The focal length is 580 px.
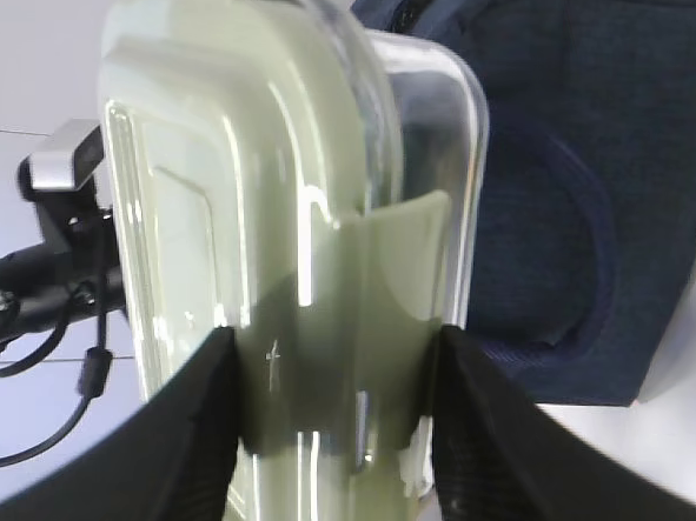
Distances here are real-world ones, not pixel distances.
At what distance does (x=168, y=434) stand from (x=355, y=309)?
0.034 m

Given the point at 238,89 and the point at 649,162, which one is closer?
the point at 238,89

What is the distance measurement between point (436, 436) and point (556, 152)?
0.193m

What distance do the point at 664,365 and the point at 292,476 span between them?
1.015 feet

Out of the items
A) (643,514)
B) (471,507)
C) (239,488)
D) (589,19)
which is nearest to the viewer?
(643,514)

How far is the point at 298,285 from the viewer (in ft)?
0.318

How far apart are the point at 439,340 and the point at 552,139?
0.607ft

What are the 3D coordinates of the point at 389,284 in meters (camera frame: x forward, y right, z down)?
(0.096, 0.007, 0.004)

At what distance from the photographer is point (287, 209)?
94 mm

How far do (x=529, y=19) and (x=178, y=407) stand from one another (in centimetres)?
22.9

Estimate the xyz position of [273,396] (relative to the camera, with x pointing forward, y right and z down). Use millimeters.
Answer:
(106, -14, 25)

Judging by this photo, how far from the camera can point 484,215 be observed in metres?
0.265

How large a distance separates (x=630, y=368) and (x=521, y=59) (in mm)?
187

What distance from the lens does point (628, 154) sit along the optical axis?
0.280 metres

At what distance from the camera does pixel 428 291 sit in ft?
0.333

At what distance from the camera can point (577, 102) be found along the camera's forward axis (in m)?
0.269

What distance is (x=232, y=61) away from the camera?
0.099 m

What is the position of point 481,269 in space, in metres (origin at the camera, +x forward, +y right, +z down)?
(0.273, 0.062, 0.004)

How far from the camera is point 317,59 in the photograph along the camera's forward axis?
0.091m

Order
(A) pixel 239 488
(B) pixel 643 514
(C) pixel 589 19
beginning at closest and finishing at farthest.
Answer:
(B) pixel 643 514 → (A) pixel 239 488 → (C) pixel 589 19

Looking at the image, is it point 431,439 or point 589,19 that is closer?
point 431,439

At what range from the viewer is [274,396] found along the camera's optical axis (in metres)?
0.106
